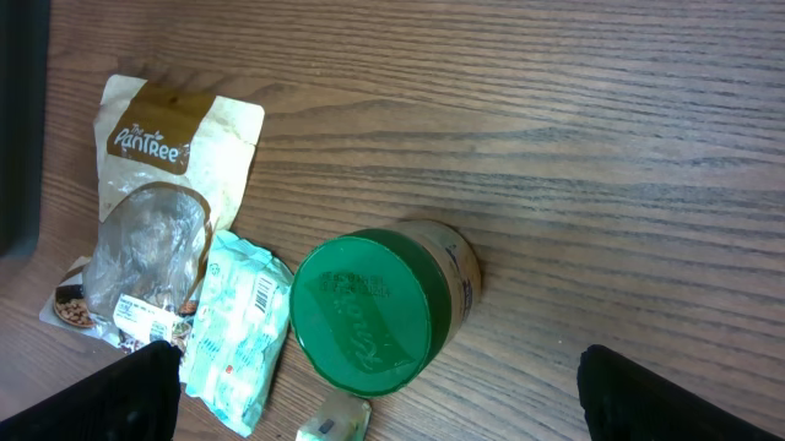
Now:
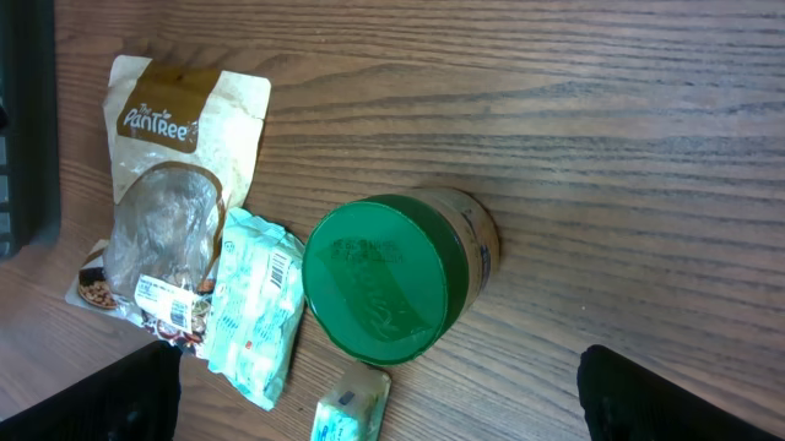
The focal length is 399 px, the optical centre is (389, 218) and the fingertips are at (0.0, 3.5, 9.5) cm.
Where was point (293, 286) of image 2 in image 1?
[278, 311]
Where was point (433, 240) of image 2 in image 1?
[418, 277]
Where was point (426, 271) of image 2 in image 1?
[411, 306]
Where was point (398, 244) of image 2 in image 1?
[384, 278]
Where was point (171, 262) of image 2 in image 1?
[153, 282]
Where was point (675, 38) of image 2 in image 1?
[645, 94]
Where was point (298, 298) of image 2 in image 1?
[282, 323]
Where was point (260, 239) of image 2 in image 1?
[246, 263]
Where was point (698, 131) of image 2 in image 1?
[666, 180]
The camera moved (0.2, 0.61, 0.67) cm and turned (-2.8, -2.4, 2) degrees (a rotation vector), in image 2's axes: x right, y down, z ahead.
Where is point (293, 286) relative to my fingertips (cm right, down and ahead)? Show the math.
In image 1: (278, 311)
Lens distortion: small
With the camera's turn undone = (278, 311) rotated by (2.8, 2.4, -2) degrees = (300, 293)
Parallax in x = 300 - 293 = 7 px, too small to triangulate
Depth by eye ≈ 25.8 cm
Right of the camera = (x - centre x) · depth / focal length = (293 - 389) · 25.8 / 399 = -6.2 cm
Down from the camera = (y - centre y) · depth / focal length = (286 - 218) · 25.8 / 399 = 4.4 cm
From the fingertips = (right, down, depth) - fingertips = (-6.2, 4.4, 25.8) - (0.0, 3.5, 9.5) = (-6.2, 0.9, 16.3) cm
Between the fingers? no
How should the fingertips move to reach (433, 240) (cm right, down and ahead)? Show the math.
In image 1: (418, 277)
Lens distortion: small
With the camera's turn undone = (418, 277) rotated by (2.8, 2.4, -2) degrees = (436, 256)
Parallax in y = 256 - 240 = 16 px
Pixels from centre = 256 - 218 = 38 px
Depth = (focal length · move down - pixels from centre · move ahead) / parallax = (399 · 0.61 - 38 · 0.67) / 16 = (243.39 - 25.46) / 16 = 217.93 / 16 = 13.6 cm
Right of the camera = (x - centre x) · depth / focal length = (433 - 389) · 13.6 / 399 = 1.5 cm
Down from the camera = (y - centre y) · depth / focal length = (240 - 218) · 13.6 / 399 = 0.7 cm
From the fingertips = (right, down, depth) - fingertips = (1.5, 0.7, 13.6) - (0.0, 3.5, 9.5) = (1.5, -2.8, 4.1) cm
Between the fingers? no
